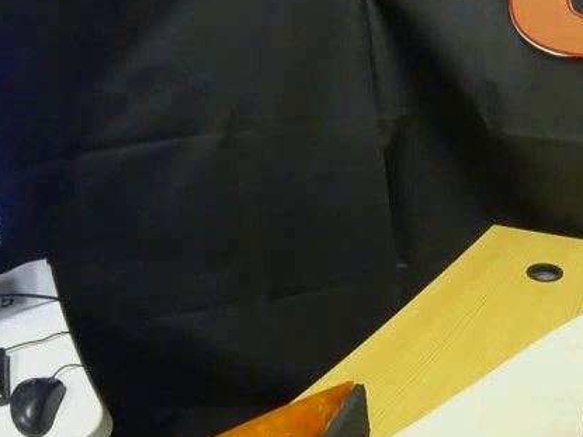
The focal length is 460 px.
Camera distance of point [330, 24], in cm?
75.6cm

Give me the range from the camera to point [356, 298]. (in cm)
92.5cm

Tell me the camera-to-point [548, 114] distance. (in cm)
60.8cm

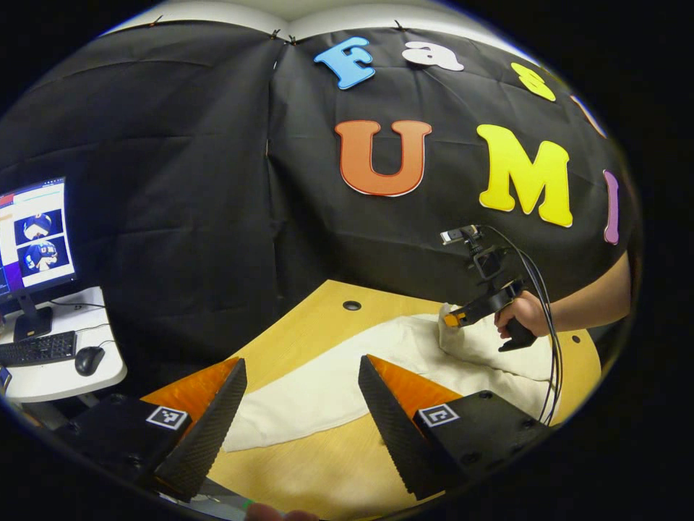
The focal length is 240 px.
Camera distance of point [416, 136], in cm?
59.5cm

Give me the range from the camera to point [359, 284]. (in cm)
82.5cm

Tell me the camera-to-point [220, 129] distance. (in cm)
58.9cm

